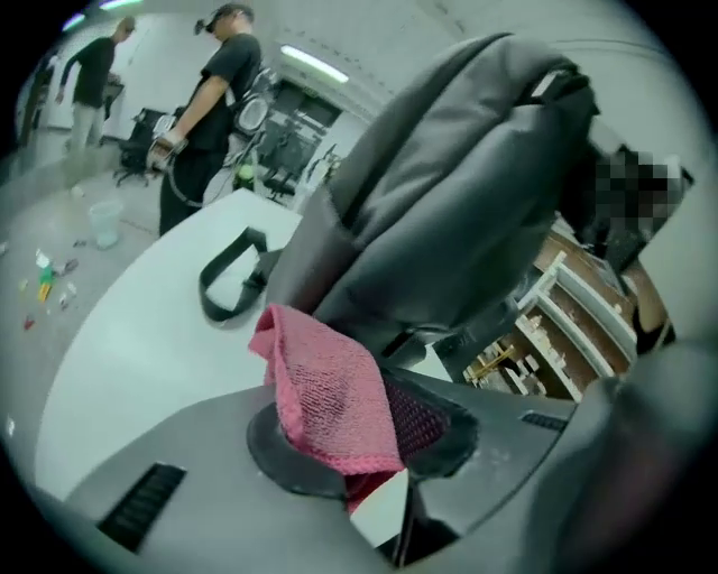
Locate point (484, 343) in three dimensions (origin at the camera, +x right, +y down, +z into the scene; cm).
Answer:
(55.6, 25.7, 64.9)

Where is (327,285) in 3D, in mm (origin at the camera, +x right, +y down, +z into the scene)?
(-23, -1, 111)

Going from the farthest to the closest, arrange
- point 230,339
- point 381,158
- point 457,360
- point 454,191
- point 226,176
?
point 226,176, point 457,360, point 230,339, point 381,158, point 454,191

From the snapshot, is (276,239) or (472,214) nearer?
(472,214)

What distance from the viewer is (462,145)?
0.063 m

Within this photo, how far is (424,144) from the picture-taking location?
7.4cm

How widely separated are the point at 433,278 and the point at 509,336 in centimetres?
304.3

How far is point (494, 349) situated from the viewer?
163.2 centimetres

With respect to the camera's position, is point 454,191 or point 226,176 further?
point 226,176

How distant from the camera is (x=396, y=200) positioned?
8.4cm

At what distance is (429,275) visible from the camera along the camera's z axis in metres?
0.095

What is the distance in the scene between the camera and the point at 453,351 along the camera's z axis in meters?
0.821

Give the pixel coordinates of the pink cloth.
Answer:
(327, 387)

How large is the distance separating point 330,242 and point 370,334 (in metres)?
0.071

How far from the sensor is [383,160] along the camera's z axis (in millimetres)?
94

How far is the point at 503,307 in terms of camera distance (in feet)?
1.946

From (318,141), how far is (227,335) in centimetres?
534.0
